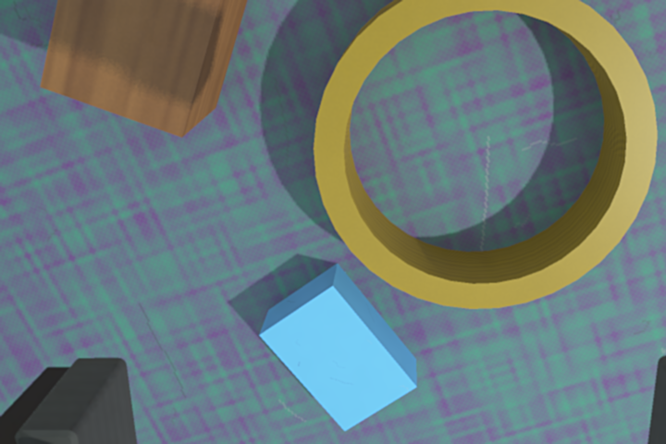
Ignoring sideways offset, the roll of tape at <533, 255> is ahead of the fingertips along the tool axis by 4.9 inches.
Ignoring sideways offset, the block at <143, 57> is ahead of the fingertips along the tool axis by 4.0 inches.
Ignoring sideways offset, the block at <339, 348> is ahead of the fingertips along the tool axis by 4.8 inches.
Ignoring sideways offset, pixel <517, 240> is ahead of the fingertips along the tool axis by 5.4 inches.
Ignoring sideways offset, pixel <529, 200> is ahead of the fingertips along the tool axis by 5.4 inches.
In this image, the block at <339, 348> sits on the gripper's left.
